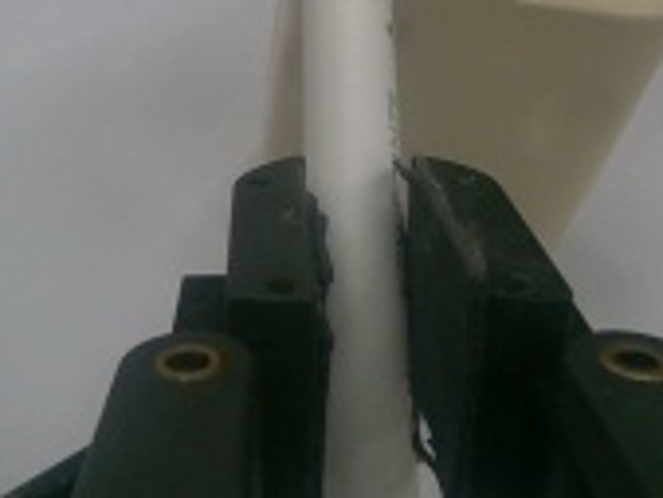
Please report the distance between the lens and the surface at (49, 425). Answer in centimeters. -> around 20.7 cm
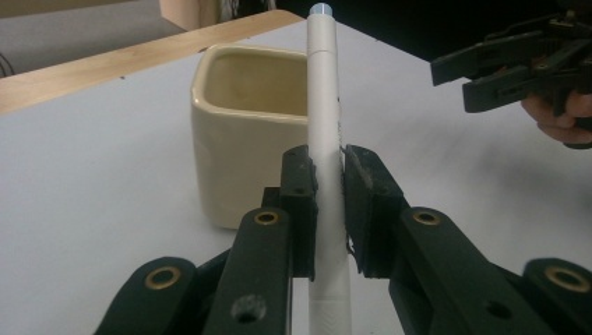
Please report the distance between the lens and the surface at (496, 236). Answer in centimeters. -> around 26.5 cm
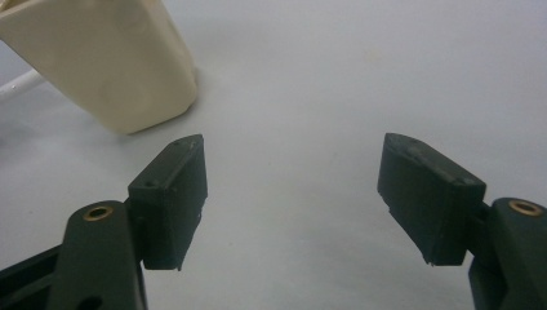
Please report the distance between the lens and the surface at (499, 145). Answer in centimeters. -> around 15.6 cm
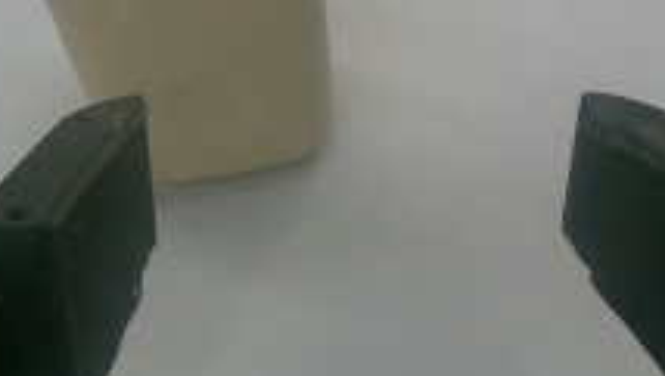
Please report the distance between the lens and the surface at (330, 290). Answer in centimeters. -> around 22.2 cm
